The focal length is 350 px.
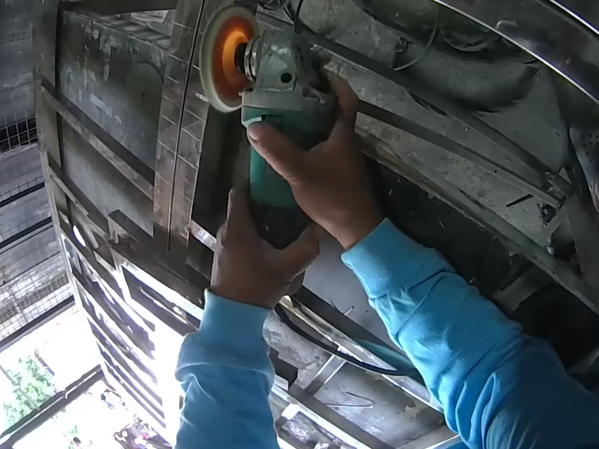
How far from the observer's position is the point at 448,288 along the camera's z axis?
296 mm

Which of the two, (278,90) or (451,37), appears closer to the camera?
(278,90)

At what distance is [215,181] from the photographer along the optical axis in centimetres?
43.1

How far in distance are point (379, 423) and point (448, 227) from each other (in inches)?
15.43

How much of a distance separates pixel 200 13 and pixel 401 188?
0.27m

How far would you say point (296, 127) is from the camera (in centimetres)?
27.1

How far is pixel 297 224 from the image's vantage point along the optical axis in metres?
0.32

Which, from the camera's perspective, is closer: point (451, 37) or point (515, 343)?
point (515, 343)

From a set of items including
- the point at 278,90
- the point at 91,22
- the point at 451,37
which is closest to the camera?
the point at 278,90

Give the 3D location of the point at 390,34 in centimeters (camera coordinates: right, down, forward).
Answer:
(25.1, -52.2, 84.0)

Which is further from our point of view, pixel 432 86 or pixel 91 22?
pixel 432 86

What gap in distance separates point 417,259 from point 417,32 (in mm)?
772

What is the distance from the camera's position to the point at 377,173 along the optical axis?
334mm

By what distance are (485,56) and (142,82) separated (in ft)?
2.56

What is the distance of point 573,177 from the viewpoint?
2.358ft

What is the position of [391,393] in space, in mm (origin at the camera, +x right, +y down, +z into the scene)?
(139, 259, 477)

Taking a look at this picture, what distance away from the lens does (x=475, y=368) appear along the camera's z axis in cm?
26.9

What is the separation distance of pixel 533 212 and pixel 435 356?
2.526ft

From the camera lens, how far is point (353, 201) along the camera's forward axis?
28.7cm

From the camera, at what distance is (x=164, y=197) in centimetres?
44.8

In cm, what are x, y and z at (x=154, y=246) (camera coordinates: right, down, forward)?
(-22.8, 3.5, 51.6)

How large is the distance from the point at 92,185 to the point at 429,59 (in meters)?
0.89

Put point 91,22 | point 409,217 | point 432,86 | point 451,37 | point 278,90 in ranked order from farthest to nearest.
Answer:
point 432,86, point 451,37, point 91,22, point 409,217, point 278,90
